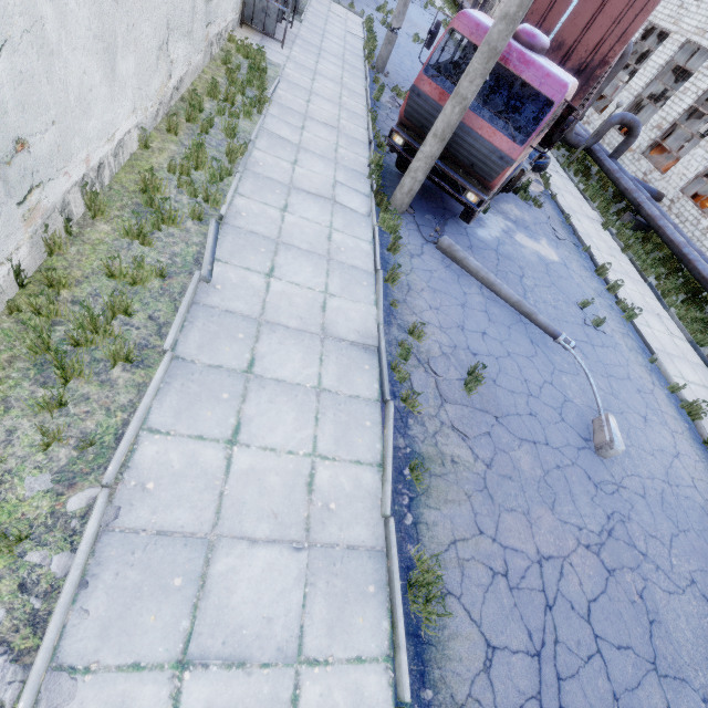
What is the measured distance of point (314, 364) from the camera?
5.36 meters

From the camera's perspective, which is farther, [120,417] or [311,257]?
[311,257]

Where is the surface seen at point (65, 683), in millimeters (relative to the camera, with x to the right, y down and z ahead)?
(-2212, 2526, 2717)

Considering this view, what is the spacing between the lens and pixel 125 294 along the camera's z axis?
14.9 feet

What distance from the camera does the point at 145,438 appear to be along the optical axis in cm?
388

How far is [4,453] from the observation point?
11.0 ft

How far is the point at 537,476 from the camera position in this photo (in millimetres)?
5867

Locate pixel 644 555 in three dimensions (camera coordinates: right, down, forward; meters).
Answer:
(4.77, 3.32, 5.82)

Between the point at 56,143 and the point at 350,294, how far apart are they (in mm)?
4433

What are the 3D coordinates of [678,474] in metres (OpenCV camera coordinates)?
(6.89, 2.55, 7.52)

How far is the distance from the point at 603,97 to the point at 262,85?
3609cm

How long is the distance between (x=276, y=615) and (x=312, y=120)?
11.5 metres

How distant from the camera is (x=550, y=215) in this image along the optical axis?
1375 cm

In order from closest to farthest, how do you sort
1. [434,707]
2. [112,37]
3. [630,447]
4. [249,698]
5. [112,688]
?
[112,688], [249,698], [434,707], [112,37], [630,447]

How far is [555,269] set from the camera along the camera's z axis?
1116cm

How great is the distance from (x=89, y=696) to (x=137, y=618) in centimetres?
51

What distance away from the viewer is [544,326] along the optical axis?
8383 mm

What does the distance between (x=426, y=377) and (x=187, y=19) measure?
8.83 meters

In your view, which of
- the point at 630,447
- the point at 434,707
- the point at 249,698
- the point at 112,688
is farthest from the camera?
the point at 630,447

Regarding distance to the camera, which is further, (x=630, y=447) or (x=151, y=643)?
(x=630, y=447)

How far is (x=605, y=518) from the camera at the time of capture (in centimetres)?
595

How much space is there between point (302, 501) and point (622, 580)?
5.10m
